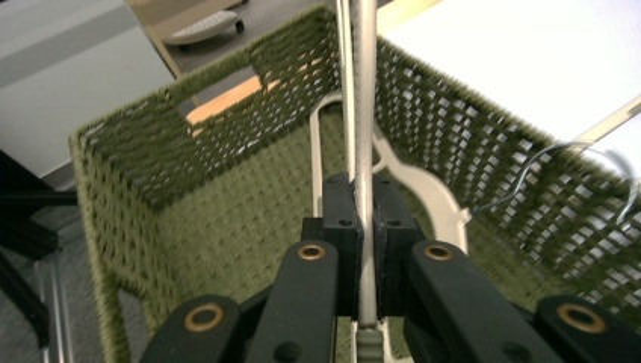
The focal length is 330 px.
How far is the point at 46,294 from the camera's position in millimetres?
1069

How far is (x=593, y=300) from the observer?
22.2 centimetres

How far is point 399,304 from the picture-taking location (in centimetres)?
8.3

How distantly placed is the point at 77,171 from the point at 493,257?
327 millimetres

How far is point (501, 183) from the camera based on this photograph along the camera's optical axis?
0.762 feet

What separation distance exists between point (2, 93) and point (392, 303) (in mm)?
1450

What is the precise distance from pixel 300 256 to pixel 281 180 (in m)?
0.278

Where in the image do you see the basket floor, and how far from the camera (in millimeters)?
(227,220), 332 millimeters

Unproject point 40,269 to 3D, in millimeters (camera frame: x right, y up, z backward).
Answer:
(-976, -307, -1130)

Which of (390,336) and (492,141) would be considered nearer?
(492,141)

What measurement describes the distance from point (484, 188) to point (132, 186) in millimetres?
319

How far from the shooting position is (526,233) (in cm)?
24.1

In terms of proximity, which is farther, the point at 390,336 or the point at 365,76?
the point at 390,336

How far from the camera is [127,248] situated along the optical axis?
0.238 meters

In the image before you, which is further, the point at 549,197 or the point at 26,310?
the point at 26,310

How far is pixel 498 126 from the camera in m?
0.204

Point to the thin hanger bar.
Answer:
[368,114]

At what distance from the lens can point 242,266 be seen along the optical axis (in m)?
0.299

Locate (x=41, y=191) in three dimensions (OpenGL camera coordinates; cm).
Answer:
(-90.6, -3.2, -105.4)
